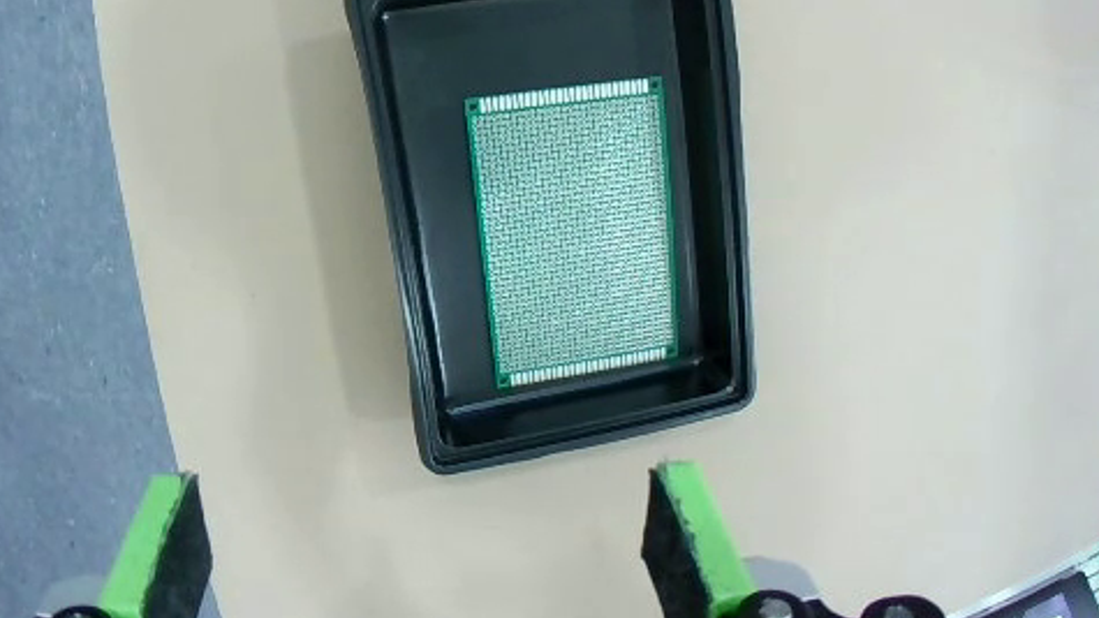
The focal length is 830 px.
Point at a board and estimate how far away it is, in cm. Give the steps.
Location: (572, 237)
Edge pixels: (562, 88), (595, 371)
Span in pixels = sqrt((595 - 562)^2 + (371 - 88)^2) = 285 px
Physical span: about 11.7 cm
Distance = focal length * physical span / span in pixels = 830 * 11.7 / 285 = 34.1 cm
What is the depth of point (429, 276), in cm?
32.3
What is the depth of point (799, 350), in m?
0.352
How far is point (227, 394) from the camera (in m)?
0.331
